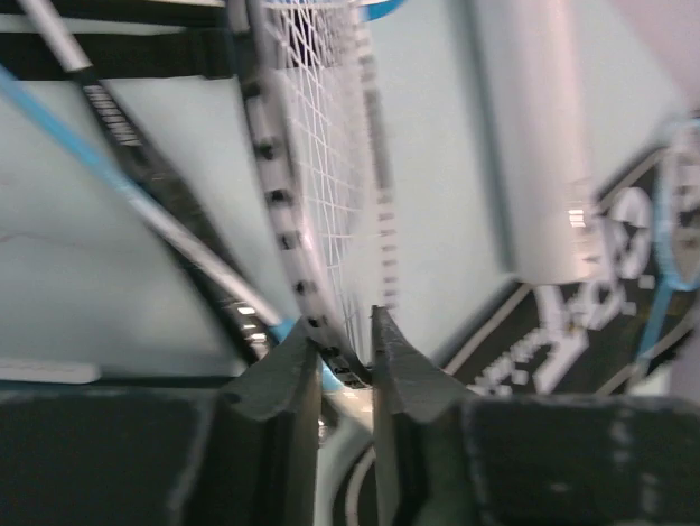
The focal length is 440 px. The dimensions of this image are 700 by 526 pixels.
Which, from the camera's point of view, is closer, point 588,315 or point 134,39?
point 134,39

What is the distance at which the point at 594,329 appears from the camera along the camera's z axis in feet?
1.46

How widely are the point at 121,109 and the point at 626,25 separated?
1.914 ft

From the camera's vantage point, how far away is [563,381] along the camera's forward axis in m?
0.41

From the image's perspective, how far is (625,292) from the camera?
486mm

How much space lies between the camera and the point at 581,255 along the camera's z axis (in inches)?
12.89

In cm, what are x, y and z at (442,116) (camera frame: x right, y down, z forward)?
(6.9, -11.0, 32.7)

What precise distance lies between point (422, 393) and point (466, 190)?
0.29 meters

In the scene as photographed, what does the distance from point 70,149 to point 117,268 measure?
55 mm

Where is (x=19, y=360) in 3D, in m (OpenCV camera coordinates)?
(-0.136, 0.040, 0.179)

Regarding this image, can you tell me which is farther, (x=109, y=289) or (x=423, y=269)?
(x=423, y=269)

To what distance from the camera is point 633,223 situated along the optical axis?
501mm

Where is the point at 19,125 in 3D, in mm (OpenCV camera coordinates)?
(-135, -56, 178)

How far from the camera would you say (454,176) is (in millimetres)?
335

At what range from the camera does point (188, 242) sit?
0.19 metres

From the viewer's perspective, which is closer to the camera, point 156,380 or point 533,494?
point 533,494

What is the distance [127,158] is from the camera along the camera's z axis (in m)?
0.19

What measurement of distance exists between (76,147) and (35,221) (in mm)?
38

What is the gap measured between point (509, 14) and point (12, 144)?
0.30 metres

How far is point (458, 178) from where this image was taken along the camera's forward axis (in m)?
0.34

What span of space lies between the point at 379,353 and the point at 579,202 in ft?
0.91

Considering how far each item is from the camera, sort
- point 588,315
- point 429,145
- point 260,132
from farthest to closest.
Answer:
point 588,315 → point 429,145 → point 260,132

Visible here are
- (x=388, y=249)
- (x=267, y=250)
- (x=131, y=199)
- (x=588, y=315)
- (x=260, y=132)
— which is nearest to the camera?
(x=260, y=132)
